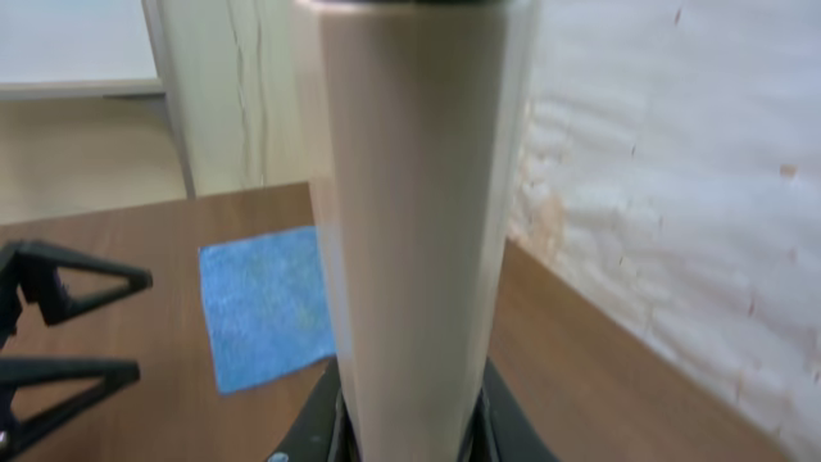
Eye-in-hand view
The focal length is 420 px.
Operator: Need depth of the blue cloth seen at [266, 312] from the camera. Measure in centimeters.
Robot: 54 cm.
